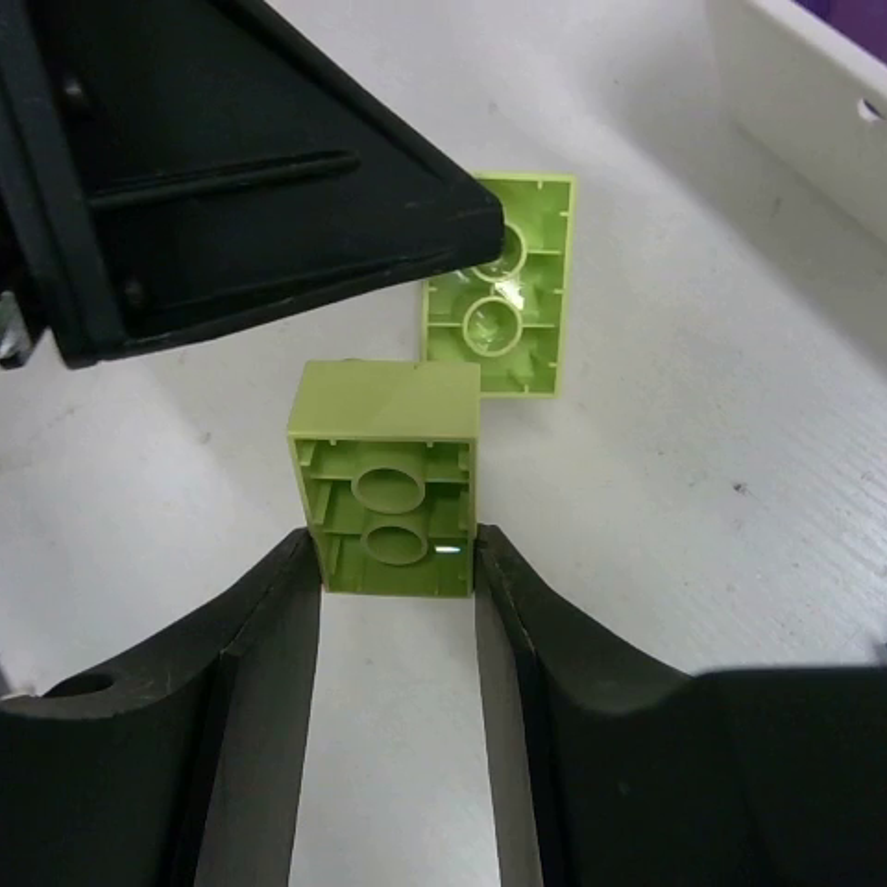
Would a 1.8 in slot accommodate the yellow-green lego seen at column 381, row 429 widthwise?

Yes.

